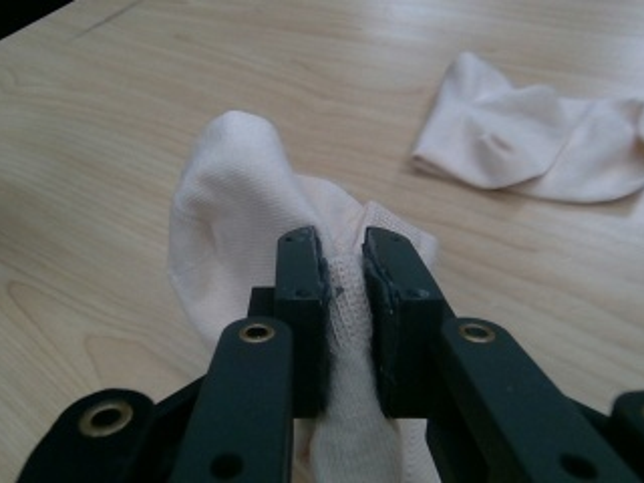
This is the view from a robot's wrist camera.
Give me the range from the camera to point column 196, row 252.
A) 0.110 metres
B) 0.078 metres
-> A)
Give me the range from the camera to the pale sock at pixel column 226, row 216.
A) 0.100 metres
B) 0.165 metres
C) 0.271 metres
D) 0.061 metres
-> A)
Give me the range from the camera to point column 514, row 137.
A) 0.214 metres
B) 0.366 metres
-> A)
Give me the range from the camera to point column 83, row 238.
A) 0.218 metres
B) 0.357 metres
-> A)
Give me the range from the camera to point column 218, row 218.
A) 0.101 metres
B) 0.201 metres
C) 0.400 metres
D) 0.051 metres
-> A)
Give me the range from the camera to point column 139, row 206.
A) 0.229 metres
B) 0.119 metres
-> A)
